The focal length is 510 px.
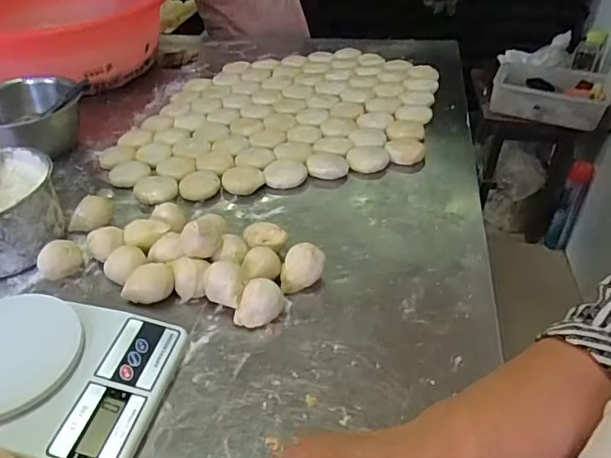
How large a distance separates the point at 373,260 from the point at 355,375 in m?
0.149

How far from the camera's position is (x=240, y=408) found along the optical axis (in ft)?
1.427

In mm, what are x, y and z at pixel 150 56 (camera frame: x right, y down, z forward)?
(-309, -344, 991)

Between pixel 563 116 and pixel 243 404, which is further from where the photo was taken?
pixel 563 116

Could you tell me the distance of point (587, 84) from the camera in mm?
1495

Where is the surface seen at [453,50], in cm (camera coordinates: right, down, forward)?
(29.8, -36.1, 105.6)

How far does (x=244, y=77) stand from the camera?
3.116ft

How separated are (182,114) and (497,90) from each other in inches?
39.20

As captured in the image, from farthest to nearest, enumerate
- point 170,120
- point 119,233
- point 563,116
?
point 563,116 → point 170,120 → point 119,233

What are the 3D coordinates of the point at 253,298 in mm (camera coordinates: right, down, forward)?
(-51, 68, 493)

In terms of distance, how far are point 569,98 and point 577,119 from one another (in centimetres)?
6.8

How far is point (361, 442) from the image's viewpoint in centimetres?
27.5

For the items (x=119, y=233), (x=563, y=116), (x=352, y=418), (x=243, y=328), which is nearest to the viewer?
(x=352, y=418)

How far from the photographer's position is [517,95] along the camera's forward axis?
4.845 ft

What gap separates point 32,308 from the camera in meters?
0.478

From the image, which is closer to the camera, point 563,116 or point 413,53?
point 413,53

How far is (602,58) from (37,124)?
57.97 inches

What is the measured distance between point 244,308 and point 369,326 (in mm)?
123

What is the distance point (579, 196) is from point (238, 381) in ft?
4.681

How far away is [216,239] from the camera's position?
1.755 feet

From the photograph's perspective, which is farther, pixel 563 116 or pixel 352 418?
pixel 563 116

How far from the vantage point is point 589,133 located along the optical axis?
58.23 inches

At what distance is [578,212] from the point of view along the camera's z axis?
5.187 ft
